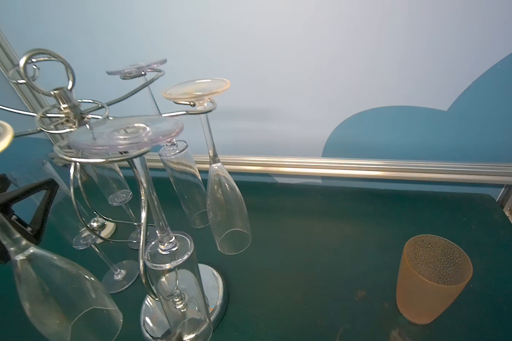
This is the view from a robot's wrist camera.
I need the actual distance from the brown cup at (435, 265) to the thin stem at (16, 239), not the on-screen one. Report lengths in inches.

17.9

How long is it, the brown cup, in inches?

4.8

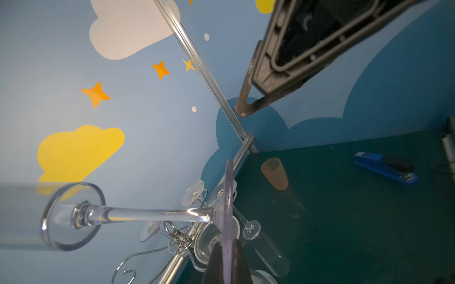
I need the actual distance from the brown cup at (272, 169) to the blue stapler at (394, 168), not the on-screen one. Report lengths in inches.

13.3

